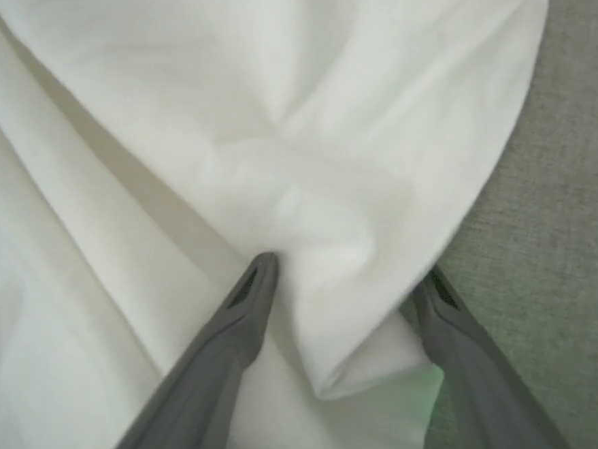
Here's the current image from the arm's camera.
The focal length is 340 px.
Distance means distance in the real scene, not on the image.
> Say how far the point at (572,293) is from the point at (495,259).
27 millimetres.
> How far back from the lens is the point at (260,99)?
116 millimetres.
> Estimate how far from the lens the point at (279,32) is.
113 millimetres.
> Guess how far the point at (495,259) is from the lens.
103 millimetres.
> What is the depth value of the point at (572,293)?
97 millimetres.
